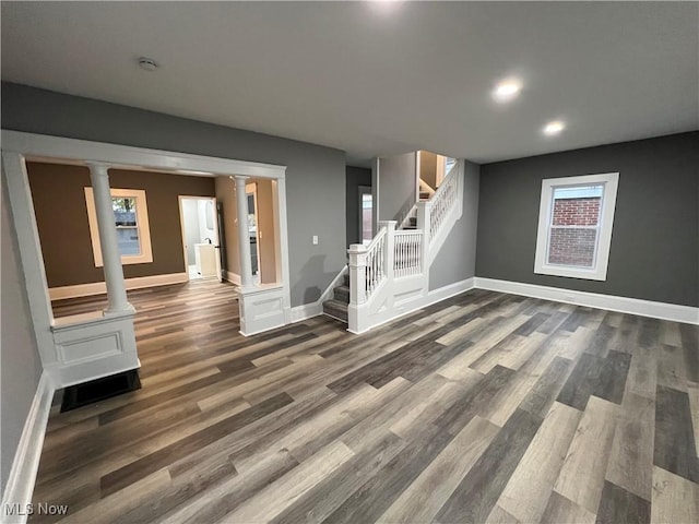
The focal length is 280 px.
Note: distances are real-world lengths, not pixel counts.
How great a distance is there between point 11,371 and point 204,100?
95.9 inches

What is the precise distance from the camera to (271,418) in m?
2.14

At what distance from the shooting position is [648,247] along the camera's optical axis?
4.10 meters

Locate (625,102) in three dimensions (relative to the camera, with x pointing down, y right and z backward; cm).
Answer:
(-154, 265, -266)

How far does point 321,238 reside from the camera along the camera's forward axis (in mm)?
4336

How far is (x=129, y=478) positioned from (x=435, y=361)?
102 inches

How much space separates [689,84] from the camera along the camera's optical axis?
2.31 meters

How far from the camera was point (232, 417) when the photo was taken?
2148 mm

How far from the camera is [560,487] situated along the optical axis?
1570mm

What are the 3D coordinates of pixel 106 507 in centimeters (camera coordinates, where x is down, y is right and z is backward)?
(130, -129, -147)

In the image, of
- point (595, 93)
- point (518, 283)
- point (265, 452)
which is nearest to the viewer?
point (265, 452)

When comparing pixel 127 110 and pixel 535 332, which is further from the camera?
pixel 535 332

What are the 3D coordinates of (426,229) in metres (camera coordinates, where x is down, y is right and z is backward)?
(-0.54, 1.30, -4.69)

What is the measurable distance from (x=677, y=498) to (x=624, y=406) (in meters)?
0.87

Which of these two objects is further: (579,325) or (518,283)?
(518,283)

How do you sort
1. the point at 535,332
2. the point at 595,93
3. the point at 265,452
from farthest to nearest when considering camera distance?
the point at 535,332, the point at 595,93, the point at 265,452

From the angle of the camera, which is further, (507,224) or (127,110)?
(507,224)

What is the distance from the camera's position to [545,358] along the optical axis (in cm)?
299

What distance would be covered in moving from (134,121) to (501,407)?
165 inches

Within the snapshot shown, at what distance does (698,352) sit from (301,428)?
14.3ft

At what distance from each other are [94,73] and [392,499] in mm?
3486

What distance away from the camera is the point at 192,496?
1.54 meters

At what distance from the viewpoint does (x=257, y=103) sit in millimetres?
2623
